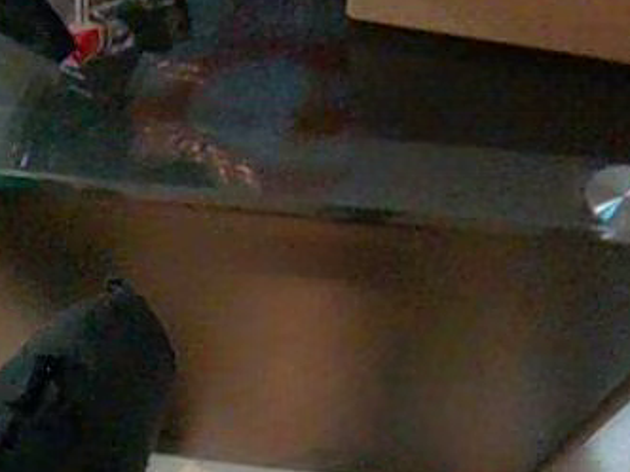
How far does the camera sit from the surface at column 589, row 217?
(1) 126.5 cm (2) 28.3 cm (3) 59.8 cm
2
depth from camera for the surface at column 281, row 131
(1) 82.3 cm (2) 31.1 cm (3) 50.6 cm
2
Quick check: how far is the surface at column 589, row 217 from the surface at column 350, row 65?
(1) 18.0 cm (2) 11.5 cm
2
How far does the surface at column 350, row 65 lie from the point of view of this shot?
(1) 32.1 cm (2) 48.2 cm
1
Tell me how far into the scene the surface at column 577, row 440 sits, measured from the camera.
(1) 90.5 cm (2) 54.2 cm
2
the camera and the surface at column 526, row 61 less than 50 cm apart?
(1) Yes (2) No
1
